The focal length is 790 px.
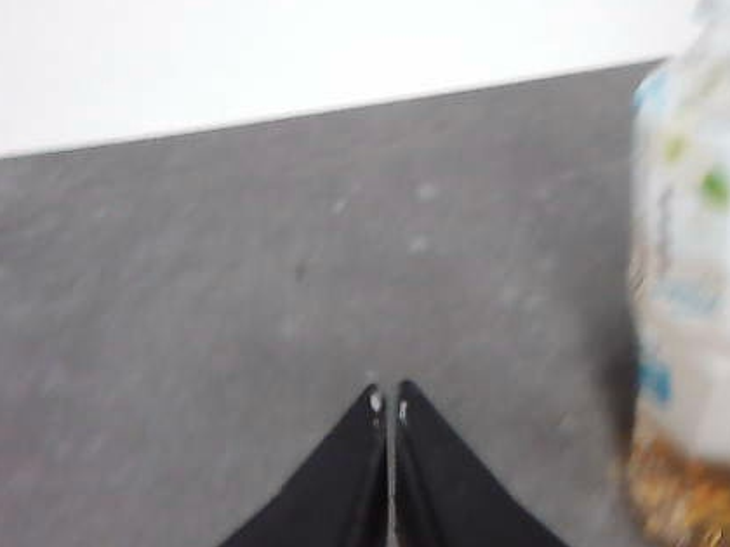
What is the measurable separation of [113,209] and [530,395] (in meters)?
0.363

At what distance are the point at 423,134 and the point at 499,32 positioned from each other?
0.399 feet

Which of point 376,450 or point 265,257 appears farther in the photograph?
point 265,257

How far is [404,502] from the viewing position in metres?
0.110

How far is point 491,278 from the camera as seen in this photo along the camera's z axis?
0.446m

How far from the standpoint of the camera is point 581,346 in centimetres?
38.5

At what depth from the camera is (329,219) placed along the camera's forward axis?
1.742ft

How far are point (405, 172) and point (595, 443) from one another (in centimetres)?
29.0

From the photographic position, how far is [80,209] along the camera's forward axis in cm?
59.9

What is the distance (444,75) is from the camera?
0.679 metres

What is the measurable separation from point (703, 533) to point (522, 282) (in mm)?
199

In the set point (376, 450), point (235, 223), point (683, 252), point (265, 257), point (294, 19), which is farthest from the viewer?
point (294, 19)

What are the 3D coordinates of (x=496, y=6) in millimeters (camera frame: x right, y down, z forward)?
(111, -226, 649)

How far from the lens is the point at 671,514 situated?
261mm

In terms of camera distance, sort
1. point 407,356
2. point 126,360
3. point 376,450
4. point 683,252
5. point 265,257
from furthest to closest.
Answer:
point 265,257 > point 126,360 > point 407,356 > point 683,252 > point 376,450

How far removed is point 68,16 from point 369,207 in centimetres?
31.0

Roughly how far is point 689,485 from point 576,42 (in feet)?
1.656

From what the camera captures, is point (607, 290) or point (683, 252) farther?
point (607, 290)

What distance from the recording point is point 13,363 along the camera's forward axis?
44.4cm

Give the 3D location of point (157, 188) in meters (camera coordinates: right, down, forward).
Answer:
(-0.160, -0.066, 0.611)

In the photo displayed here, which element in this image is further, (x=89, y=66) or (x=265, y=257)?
(x=89, y=66)

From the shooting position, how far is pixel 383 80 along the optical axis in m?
0.679

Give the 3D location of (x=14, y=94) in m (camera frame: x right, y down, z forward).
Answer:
(-0.295, -0.152, 0.671)
